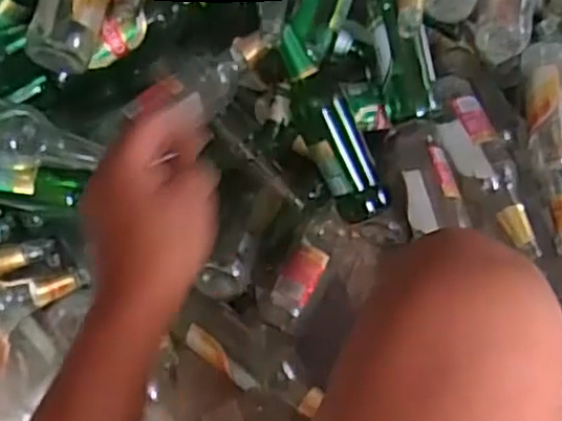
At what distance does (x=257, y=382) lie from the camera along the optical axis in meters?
0.842

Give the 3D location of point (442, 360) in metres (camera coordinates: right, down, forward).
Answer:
(0.077, 0.072, 0.331)

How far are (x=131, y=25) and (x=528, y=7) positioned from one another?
49.5cm

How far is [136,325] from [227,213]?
0.530m

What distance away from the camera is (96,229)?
440 millimetres

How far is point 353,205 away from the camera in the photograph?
0.852 meters

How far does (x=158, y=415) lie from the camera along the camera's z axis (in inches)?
33.01

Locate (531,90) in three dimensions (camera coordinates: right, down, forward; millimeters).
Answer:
(313, -150, 866)

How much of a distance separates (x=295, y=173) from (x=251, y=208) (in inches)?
2.99

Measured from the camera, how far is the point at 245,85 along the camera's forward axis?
0.937 m

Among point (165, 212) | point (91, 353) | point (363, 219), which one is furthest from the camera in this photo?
point (363, 219)

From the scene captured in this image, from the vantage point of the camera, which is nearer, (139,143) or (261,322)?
(139,143)

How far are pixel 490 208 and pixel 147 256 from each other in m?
0.548

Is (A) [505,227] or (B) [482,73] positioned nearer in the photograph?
(A) [505,227]

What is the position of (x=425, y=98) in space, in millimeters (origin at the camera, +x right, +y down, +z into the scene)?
(175, -136, 846)

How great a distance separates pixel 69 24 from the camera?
30.84 inches

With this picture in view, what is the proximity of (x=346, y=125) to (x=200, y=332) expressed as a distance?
0.301m

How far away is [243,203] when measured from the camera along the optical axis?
3.042 feet

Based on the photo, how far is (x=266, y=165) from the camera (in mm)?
879

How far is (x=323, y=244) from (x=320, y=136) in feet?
0.482

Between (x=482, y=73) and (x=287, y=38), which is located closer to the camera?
(x=287, y=38)

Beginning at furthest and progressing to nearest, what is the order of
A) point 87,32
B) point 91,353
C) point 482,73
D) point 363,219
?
point 482,73 > point 363,219 > point 87,32 > point 91,353

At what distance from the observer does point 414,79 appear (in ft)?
2.777
